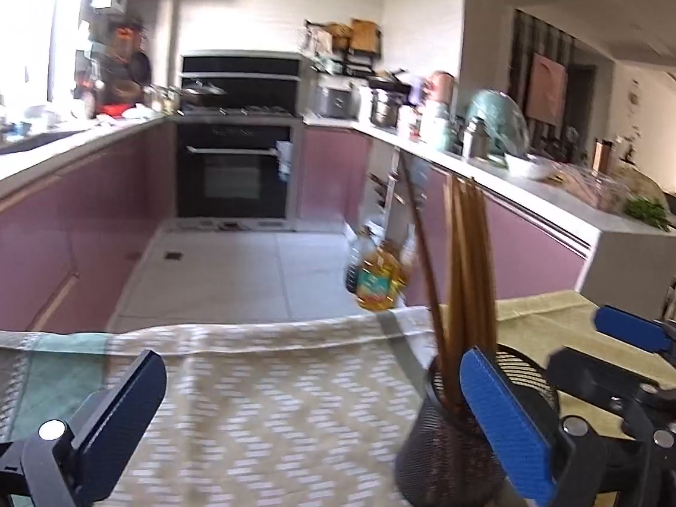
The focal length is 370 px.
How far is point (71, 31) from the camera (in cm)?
154.1
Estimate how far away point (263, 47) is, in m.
2.47
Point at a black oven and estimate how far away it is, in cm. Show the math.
Position in the image: (232, 169)
Edge pixels: (177, 169), (288, 172)
Apparent span = √((288 − 177)² + (172 − 169)²) = 111 px
True span ≈ 72.9 cm
Depth = focal length × true span / apparent span = 370 × 72.9 / 111 = 243.0 cm
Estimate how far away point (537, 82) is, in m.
2.90
